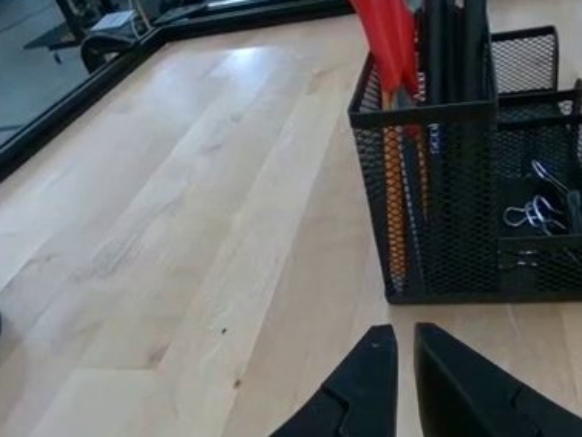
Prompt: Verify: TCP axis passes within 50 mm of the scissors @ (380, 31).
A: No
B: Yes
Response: A

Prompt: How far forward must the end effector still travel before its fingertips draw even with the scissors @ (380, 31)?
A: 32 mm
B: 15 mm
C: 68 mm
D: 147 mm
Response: D

